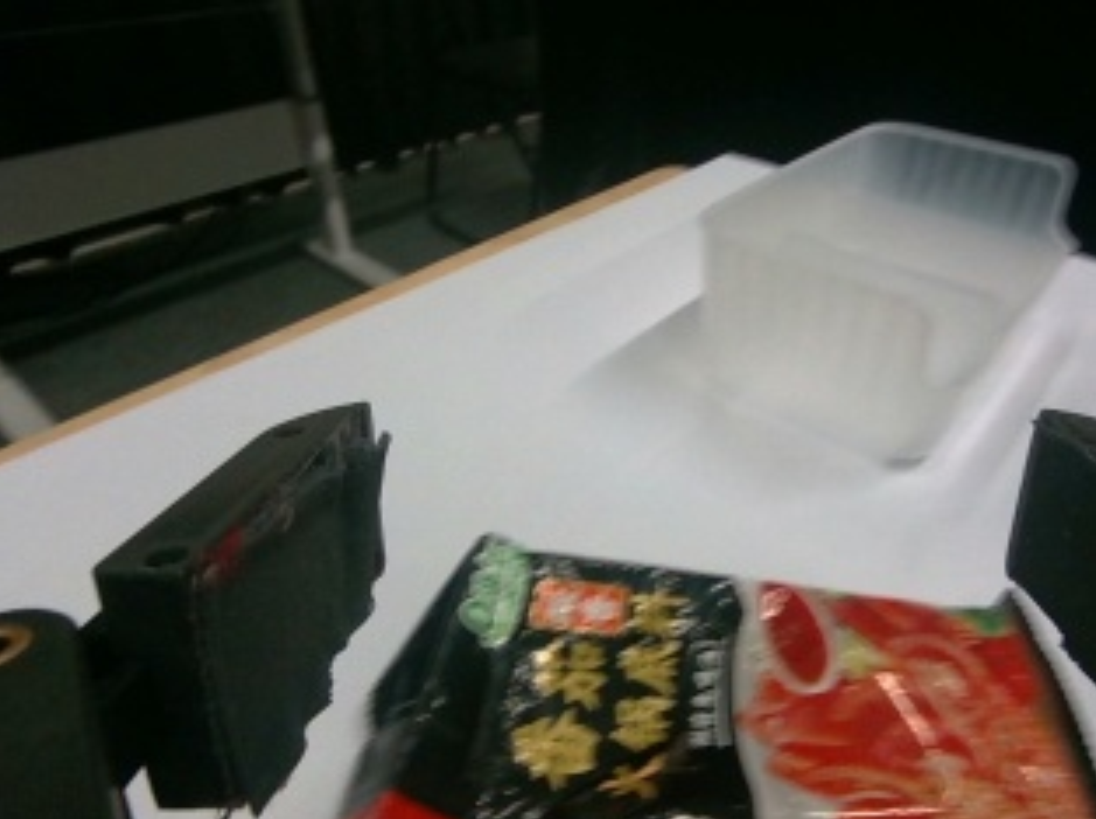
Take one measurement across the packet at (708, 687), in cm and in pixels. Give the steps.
True size: about 21.1 cm
Opposite edges: (376, 687), (1055, 687)
Size in pixels = 1055 - 376 = 679 px
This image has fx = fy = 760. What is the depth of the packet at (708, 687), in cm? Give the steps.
Distance from the camera = focal length * true size / size in pixels = 760 * 21.1 / 679 = 23.6 cm
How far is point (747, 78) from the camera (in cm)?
125.0
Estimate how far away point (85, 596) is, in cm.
29.4
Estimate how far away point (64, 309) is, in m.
1.731
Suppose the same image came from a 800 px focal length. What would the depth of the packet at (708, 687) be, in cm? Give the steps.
Distance from the camera = focal length * true size / size in pixels = 800 * 21.1 / 679 = 24.9 cm
